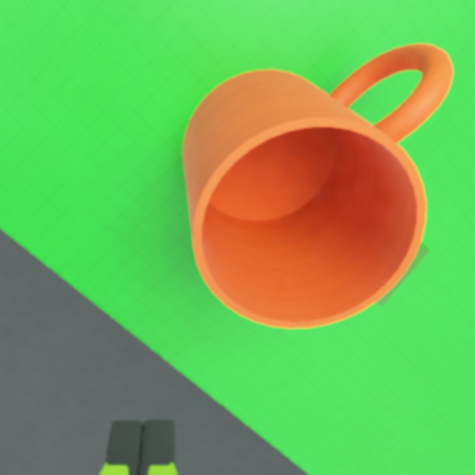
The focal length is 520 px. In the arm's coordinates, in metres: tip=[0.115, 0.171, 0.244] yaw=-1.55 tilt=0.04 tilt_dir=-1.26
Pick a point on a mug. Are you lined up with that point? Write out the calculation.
Mug: pixel (308, 190)
Spot straight below the gripper: (154, 170)
Offset right in the image ≈ 0.080 m
Offset up in the image ≈ -0.013 m
Image right, in the arm's axes = (cos(yaw), sin(yaw)) = (cos(-1.55), sin(-1.55)) = (0.021, -1.000)
Image up, in the arm's axes = (-sin(yaw), cos(yaw)) = (1.000, 0.021)
Move = offset right × image right + offset up × image up = 0.080 × (0.021, -1.000) + (-0.013) × (1.000, 0.021) = (-0.011, -0.080) m
New position = tip + move = (0.115, 0.171) + (-0.011, -0.080) = (0.104, 0.091) m
Distance to move = √((-0.011)² + (-0.080)²) = 0.081 m
Lined up (within 0.02 m)? 0.081 ≥ 0.02, so no
